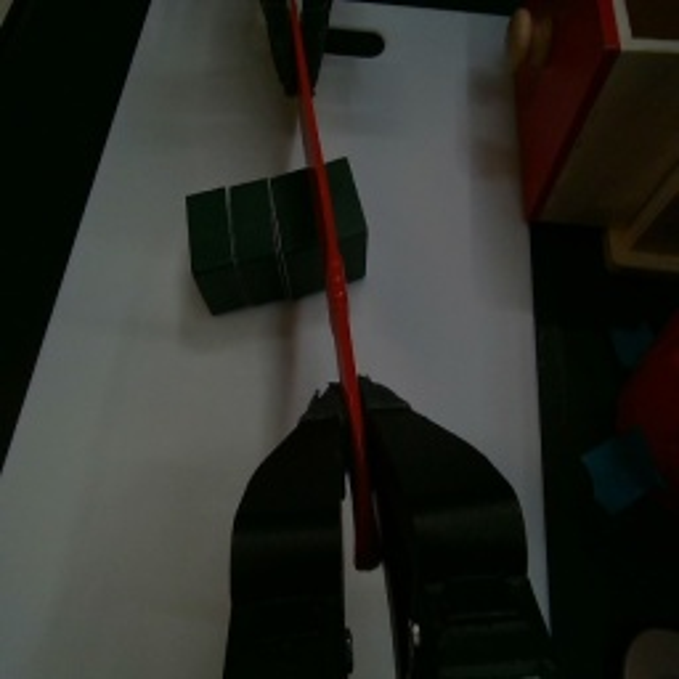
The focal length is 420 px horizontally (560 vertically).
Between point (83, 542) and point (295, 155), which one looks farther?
point (295, 155)

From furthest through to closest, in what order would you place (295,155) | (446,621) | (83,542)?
(295,155) > (83,542) > (446,621)

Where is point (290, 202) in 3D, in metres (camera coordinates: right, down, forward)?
(-0.027, -0.053, 0.215)

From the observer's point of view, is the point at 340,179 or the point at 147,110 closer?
the point at 340,179

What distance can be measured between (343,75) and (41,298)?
220mm

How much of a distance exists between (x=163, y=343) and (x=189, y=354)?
17 mm

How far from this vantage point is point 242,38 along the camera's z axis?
0.302m

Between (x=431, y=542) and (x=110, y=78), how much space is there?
1.083 ft

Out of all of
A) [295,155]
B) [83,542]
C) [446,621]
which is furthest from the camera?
[295,155]

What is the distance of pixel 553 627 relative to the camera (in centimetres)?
18.7

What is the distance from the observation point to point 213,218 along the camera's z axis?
8.34 inches

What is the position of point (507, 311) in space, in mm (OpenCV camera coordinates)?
(94, -12, 234)

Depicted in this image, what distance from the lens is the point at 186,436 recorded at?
215 mm

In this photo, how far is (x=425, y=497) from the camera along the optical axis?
0.076 m

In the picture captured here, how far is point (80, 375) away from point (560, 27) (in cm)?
29.4

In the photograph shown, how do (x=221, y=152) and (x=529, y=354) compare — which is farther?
(x=221, y=152)

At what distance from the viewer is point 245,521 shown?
0.237 feet

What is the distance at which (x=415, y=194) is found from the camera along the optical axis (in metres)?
0.259

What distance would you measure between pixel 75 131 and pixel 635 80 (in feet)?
1.063

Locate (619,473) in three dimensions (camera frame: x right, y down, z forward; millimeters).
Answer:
(138, 50, 205)

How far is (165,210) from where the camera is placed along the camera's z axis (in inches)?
10.15

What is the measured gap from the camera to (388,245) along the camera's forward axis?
0.813 ft

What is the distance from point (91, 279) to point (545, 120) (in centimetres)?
27.0
